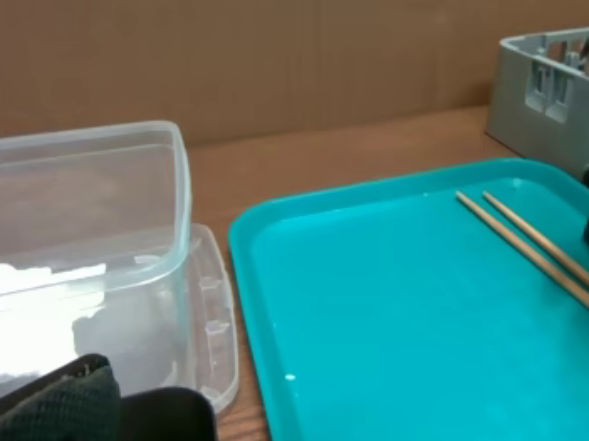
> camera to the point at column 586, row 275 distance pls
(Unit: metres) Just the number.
0.359
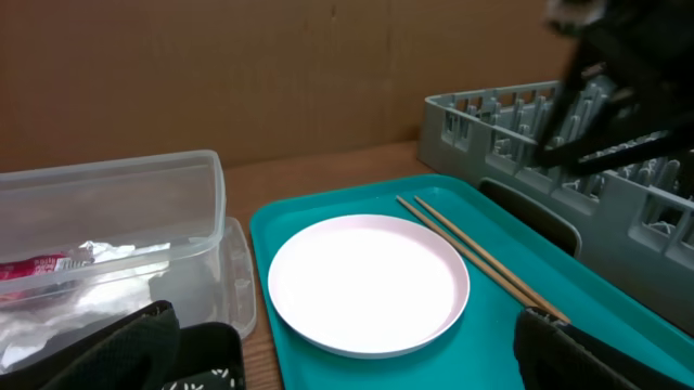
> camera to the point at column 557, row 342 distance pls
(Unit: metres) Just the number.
0.077
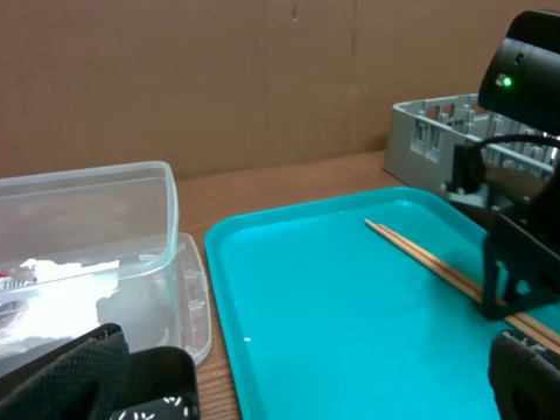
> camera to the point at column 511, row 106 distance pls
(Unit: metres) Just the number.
0.250
